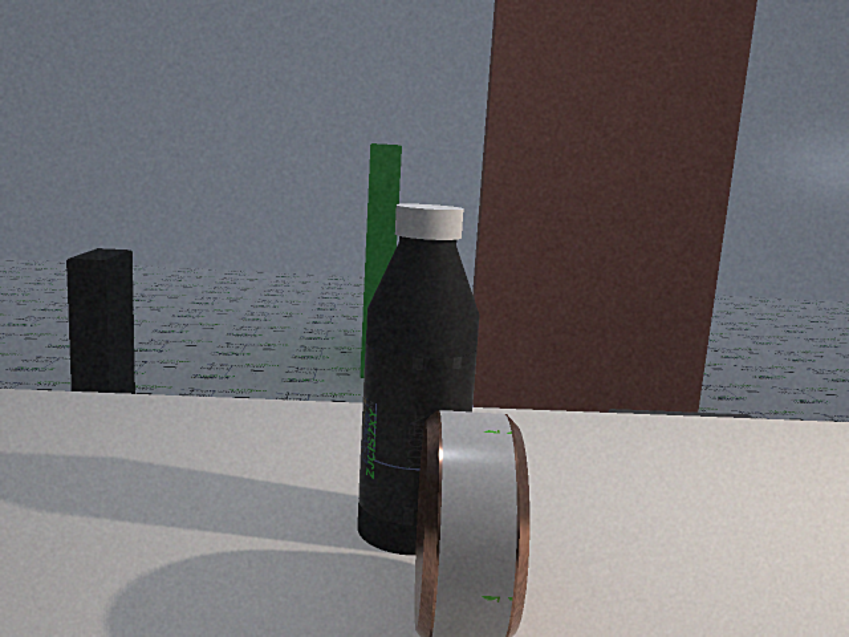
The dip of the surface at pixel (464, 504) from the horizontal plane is 55 deg.
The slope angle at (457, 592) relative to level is 87 deg.
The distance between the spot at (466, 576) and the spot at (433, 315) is 4.6 inches.
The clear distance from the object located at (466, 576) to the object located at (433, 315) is 0.3 inches.
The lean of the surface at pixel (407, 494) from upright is 0 deg.
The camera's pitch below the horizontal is 12 deg.
